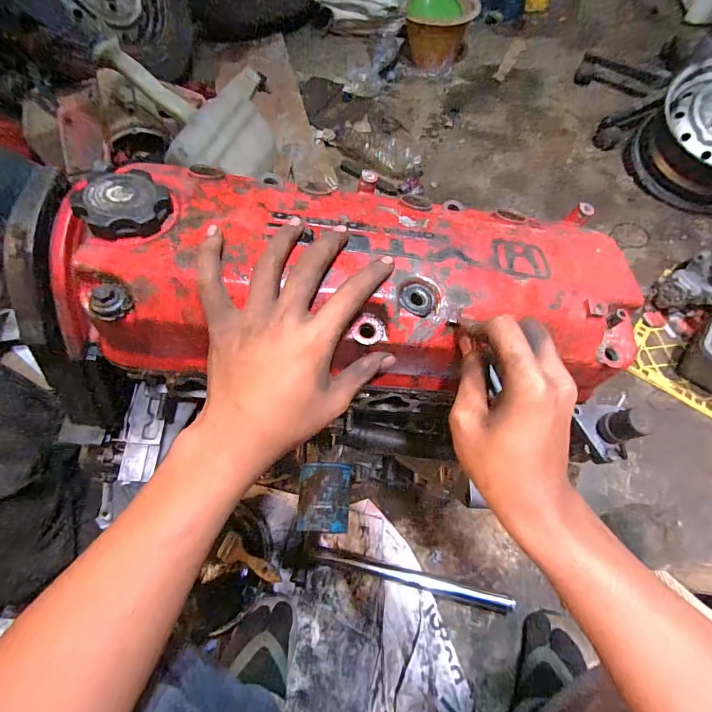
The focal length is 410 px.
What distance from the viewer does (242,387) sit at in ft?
0.852

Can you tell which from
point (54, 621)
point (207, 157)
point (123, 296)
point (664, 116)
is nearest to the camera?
point (54, 621)

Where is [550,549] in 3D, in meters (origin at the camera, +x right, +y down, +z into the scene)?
(0.117, 0.116, 0.244)

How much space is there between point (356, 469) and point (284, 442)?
17.01 inches

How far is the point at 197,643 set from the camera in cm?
61.6

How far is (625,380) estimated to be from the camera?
0.857m

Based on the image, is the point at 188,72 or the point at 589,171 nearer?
the point at 589,171

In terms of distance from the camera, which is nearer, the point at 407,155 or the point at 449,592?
the point at 449,592

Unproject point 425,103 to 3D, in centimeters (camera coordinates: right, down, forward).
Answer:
(22.4, -82.0, 132.1)

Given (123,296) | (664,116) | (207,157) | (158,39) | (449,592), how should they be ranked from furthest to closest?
(158,39)
(664,116)
(207,157)
(449,592)
(123,296)

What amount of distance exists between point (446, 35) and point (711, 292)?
1161mm

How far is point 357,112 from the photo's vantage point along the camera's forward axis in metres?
1.305

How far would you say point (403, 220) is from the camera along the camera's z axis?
1.117ft

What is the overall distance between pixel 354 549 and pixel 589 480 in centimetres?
45.9

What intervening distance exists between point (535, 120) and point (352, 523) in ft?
4.173

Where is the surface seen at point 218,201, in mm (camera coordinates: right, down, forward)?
(-106, -119, 314)

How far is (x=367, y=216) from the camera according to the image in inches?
13.23

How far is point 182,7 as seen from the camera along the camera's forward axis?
1.314 meters

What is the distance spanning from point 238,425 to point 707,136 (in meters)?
1.267

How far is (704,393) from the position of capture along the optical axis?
0.812 metres

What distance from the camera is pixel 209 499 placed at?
0.238m

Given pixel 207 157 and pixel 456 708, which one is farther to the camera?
pixel 207 157

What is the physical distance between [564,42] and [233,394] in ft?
6.091
